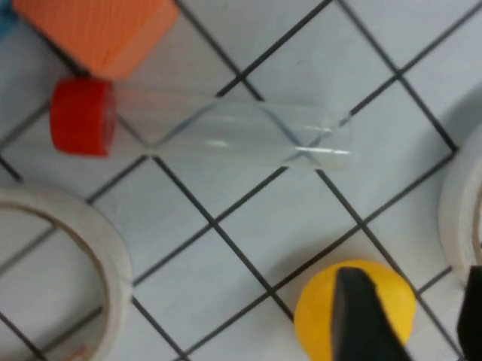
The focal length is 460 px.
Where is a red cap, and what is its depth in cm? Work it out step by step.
Pixel: (83, 116)
Opposite edges: (80, 155), (86, 77)
Apparent span = √((86 - 80)² + (155 - 77)²) = 78 px
True span ≈ 2.8 cm
Distance = focal length · true span / apparent span = 460 · 2.8 / 78 = 16.5 cm
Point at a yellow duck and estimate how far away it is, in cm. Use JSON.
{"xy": [316, 308], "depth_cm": 17.9}
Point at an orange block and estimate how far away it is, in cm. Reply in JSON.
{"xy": [99, 31], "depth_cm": 14.9}
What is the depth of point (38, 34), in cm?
18.3
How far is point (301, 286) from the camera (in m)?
0.200
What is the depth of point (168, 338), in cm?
20.2
